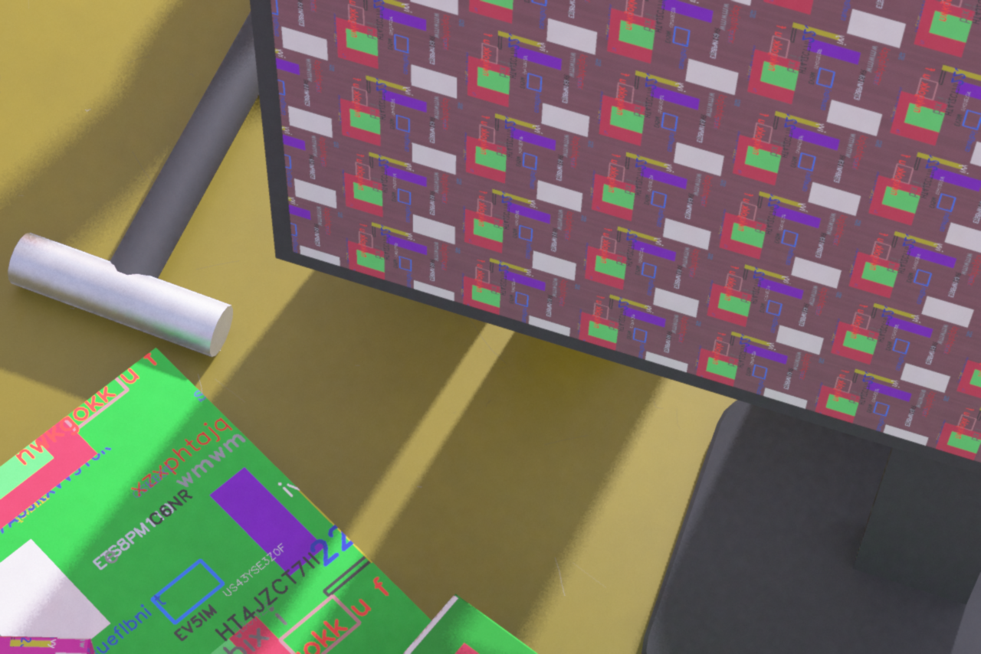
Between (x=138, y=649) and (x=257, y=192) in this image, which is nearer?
(x=138, y=649)

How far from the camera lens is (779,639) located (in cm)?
120.0

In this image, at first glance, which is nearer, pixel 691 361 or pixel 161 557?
pixel 691 361

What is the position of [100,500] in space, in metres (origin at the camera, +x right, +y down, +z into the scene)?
(-0.185, 0.082, 1.227)

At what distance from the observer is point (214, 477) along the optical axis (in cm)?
123.5

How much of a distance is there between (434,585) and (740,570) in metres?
0.14

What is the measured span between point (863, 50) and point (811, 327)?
0.18 metres

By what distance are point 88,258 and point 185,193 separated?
6.1 centimetres

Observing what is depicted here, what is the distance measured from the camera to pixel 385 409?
126.8 cm

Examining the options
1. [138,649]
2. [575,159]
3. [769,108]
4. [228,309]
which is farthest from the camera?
[228,309]

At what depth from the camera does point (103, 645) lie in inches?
46.86

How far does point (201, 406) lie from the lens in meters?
1.25

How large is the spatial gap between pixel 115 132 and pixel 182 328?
139 millimetres

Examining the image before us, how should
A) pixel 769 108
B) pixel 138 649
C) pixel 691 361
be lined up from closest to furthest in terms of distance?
pixel 769 108, pixel 691 361, pixel 138 649

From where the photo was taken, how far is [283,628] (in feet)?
3.92

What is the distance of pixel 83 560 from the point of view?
1.21 metres

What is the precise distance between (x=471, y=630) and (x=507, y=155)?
0.23m

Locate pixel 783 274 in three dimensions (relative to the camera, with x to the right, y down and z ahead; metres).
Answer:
(0.114, -0.020, 1.009)

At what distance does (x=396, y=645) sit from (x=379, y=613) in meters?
0.02

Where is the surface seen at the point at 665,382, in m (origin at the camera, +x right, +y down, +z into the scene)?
(0.086, 0.027, 1.279)

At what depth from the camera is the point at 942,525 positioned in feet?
3.79

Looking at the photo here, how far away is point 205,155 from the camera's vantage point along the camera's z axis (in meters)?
1.31
